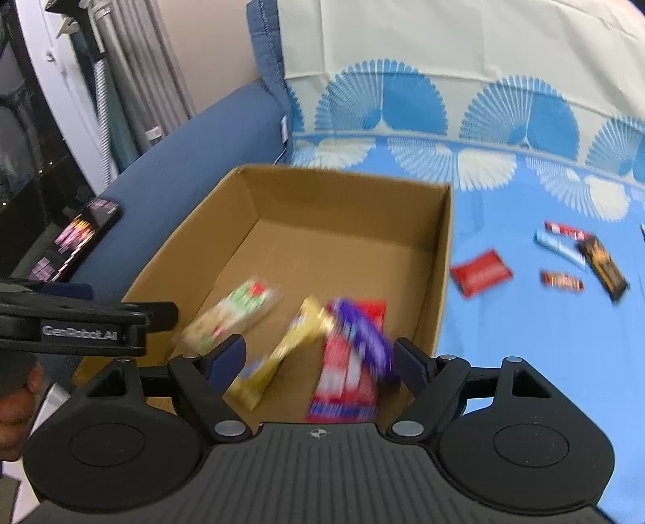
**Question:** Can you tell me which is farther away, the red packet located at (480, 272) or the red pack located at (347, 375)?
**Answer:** the red packet

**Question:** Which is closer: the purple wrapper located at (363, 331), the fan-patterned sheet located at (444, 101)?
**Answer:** the purple wrapper

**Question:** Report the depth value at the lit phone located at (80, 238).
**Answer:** 26.9 centimeters

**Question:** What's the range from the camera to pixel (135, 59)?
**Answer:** 58.2 centimeters

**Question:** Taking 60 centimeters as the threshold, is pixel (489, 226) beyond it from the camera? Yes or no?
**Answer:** no

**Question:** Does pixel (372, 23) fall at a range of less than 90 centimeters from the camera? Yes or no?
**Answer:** yes

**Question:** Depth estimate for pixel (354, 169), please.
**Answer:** 55.7 centimeters

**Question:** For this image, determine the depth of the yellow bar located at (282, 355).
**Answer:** 28.1 centimeters

